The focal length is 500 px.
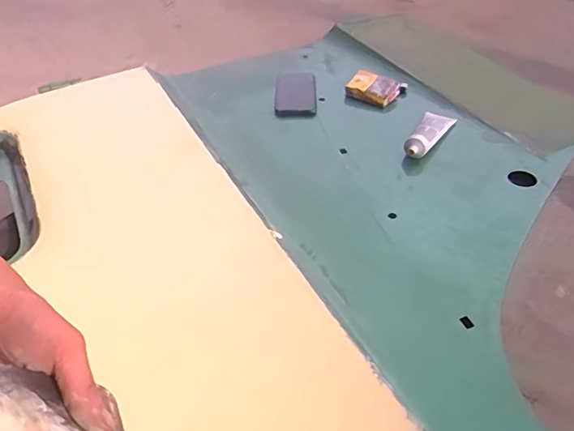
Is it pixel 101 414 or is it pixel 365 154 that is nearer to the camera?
pixel 101 414

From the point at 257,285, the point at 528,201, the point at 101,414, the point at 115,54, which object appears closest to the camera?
the point at 101,414

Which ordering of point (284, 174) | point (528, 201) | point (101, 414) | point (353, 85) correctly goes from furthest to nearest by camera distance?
point (353, 85), point (284, 174), point (528, 201), point (101, 414)

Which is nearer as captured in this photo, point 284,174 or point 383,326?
point 383,326

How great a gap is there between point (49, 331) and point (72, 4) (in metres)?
1.98

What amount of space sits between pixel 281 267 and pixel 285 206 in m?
0.16

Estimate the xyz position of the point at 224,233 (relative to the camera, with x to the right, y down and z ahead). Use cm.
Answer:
(-8.2, 2.4, 66.2)

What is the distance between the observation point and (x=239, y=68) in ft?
3.56

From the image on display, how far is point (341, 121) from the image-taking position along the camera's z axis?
2.887 ft

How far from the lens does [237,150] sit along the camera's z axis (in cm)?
83.0

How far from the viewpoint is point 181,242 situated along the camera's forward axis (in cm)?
65.4

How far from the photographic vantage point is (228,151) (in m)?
0.83

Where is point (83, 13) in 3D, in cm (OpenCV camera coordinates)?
(-77.4, -77.1, 190.3)

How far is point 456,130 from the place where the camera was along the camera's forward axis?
33.61 inches

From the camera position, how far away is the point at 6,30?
1.68 metres

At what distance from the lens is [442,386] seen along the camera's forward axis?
0.57 m

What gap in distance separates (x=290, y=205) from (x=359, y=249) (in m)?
0.13

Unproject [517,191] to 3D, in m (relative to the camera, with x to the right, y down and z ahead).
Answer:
(0.335, -0.035, 0.724)

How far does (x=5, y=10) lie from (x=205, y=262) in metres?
1.70

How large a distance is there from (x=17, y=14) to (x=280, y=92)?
53.79 inches

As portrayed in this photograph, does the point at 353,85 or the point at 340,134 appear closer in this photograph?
the point at 340,134

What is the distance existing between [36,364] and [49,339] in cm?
1.7

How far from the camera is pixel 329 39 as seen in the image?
1.13 meters
